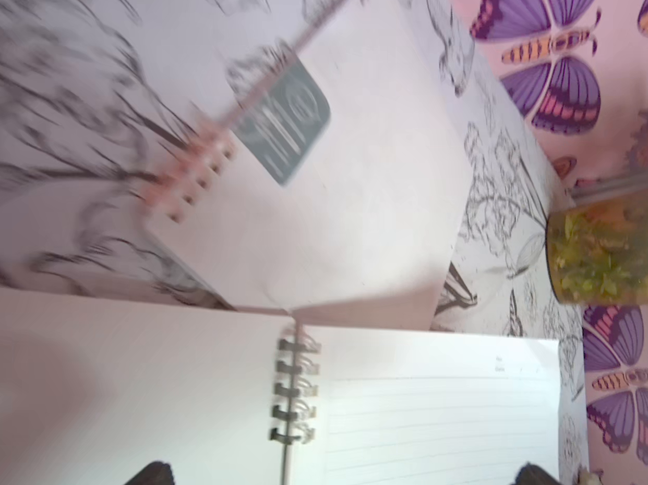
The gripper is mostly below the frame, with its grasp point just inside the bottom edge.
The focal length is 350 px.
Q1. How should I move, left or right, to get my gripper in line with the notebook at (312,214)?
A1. Left, I think.

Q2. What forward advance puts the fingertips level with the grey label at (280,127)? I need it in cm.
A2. Something like 12.8 cm.

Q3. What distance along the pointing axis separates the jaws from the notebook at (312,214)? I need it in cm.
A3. Around 11.9 cm forward.

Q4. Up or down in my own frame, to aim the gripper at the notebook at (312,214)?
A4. It's up.

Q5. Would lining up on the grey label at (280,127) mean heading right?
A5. no

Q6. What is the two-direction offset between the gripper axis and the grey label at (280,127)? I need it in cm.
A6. Go 3.3 cm left and 7.5 cm up.

